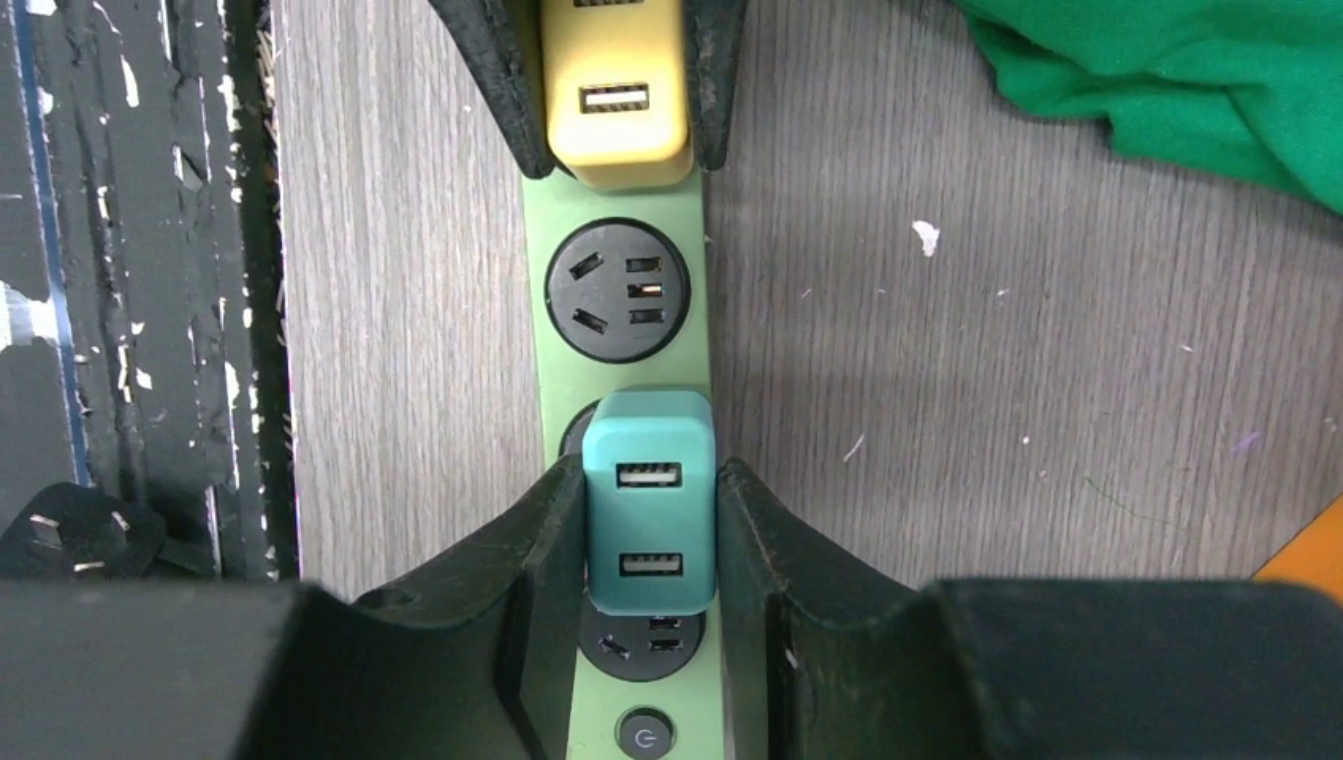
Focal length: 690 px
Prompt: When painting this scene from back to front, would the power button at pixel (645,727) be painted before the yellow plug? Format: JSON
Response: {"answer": "yes"}

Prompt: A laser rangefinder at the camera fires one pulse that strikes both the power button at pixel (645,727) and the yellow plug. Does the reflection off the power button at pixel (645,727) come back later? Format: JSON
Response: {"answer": "yes"}

